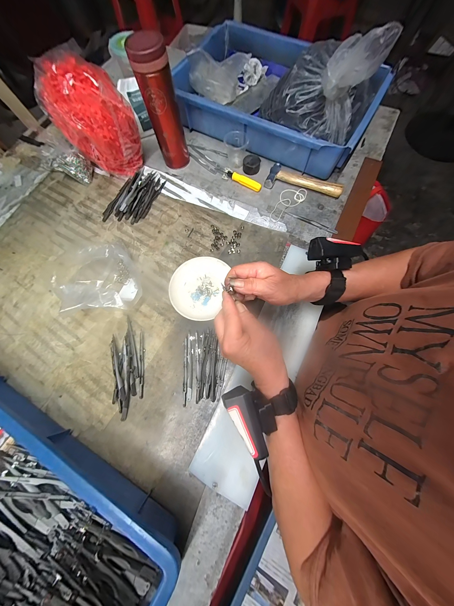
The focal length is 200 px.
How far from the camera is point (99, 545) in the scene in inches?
8.54

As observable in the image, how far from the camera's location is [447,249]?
24.8 cm

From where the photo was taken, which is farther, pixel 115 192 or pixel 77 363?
pixel 115 192

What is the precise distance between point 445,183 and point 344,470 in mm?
1791

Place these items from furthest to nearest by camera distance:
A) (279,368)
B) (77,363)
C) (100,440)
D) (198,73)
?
(198,73)
(77,363)
(100,440)
(279,368)

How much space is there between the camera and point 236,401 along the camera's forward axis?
219 mm

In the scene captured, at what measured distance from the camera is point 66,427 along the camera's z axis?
31.2 cm

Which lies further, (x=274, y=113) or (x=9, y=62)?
(x=9, y=62)

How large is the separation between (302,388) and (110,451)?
0.295 metres

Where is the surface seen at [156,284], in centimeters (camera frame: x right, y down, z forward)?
(-13.3, -3.5, 38.6)

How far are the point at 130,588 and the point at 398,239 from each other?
1.555 meters

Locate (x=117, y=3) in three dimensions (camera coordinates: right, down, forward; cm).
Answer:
(-73.9, -201.5, 137.0)

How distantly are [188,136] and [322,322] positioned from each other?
1.790 feet

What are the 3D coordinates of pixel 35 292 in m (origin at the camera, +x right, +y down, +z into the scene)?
(-0.362, -0.020, 0.384)

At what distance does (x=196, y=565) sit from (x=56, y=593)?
150 millimetres

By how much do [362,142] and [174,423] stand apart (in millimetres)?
708

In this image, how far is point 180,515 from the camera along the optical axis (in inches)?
10.90

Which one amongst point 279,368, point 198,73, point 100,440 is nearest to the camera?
point 279,368

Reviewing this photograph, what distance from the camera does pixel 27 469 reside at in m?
0.246

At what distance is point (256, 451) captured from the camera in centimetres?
21.3

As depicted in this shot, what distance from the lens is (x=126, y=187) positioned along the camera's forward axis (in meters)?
0.445

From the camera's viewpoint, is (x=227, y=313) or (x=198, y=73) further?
(x=198, y=73)

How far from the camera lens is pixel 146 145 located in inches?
20.01
